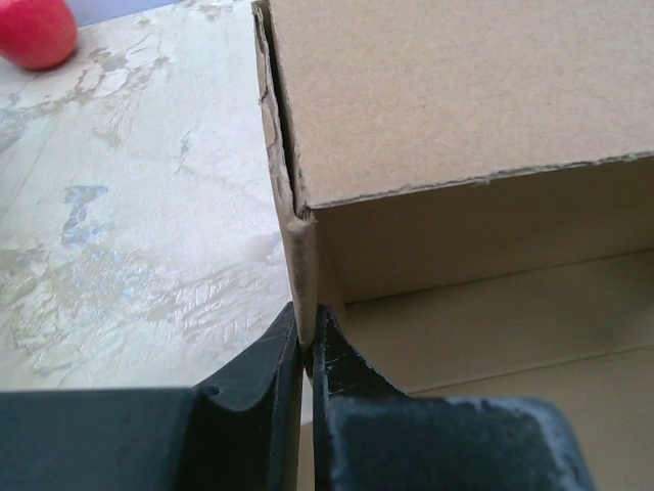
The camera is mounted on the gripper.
The depth of the spot at (x=92, y=362) is twenty-three centimetres.
Between the spot at (x=76, y=220) and the spot at (x=402, y=105), the object deeper in the scene is the spot at (x=76, y=220).
Straight-line distance, the spot at (x=220, y=231) to the spot at (x=259, y=126): eleven centimetres.
The camera is separated from the spot at (x=220, y=231) by twenty-seven centimetres.
The spot at (x=220, y=324) appears at a camera distance of twenty-four centimetres.
The direct distance between the spot at (x=220, y=324) and the spot at (x=76, y=220) works out to fourteen centimetres.
The range from the camera to the spot at (x=259, y=126) is thirty-three centimetres.
The z-distance from the camera to the spot at (x=72, y=284) is twenty-five centimetres.
